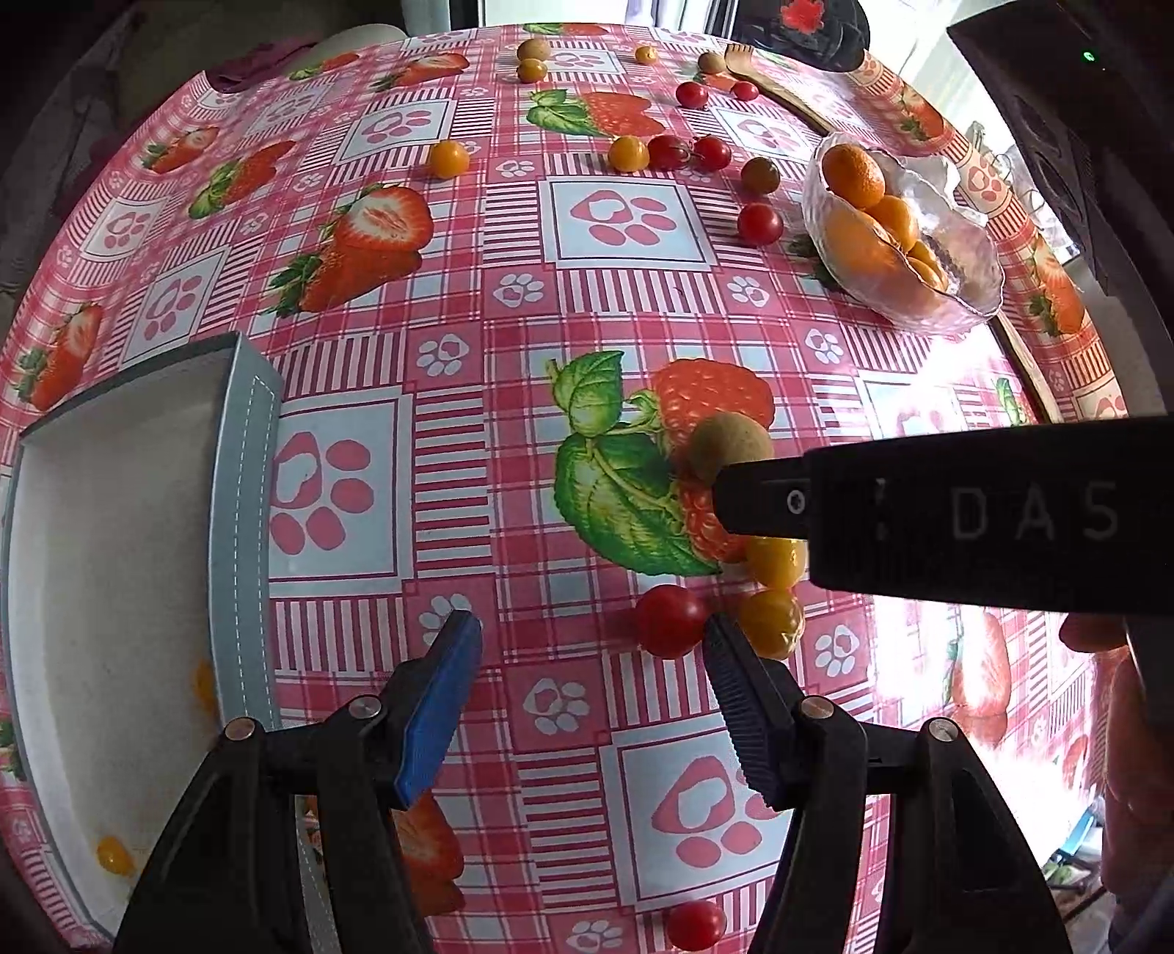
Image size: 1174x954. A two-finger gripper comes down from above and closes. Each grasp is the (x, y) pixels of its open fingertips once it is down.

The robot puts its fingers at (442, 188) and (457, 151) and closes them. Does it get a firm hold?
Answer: Yes

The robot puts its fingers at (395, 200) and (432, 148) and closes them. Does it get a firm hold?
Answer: No

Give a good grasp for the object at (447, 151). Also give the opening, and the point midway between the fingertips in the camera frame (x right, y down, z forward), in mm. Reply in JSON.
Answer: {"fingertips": [[421, 160], [474, 181]], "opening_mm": 43, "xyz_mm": [-74, -169, 177]}

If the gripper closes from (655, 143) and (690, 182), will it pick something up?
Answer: Yes

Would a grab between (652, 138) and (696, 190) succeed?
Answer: Yes

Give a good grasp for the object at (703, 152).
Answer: [[594, 161], [734, 161]]

